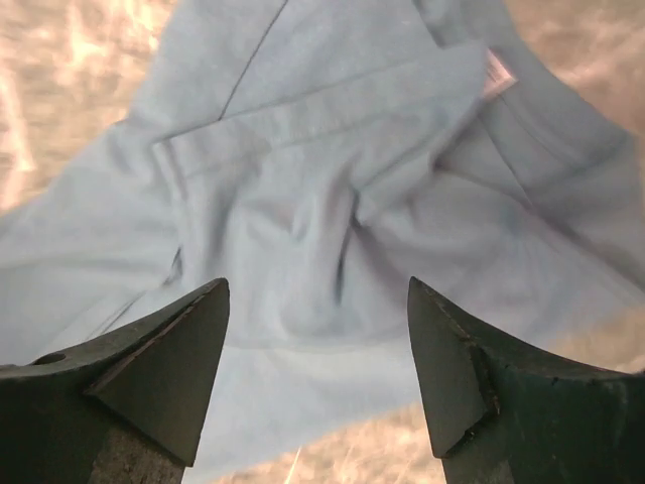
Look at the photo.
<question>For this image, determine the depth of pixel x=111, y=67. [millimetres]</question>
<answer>It's 235 mm away.</answer>
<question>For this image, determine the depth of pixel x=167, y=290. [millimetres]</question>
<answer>It's 270 mm away.</answer>
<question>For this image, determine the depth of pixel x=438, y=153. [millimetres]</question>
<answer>It's 224 mm away.</answer>
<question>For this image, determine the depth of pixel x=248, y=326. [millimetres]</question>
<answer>It's 269 mm away.</answer>
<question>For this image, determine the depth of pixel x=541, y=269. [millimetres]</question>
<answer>It's 233 mm away.</answer>
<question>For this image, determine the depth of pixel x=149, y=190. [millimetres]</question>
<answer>It's 253 mm away.</answer>
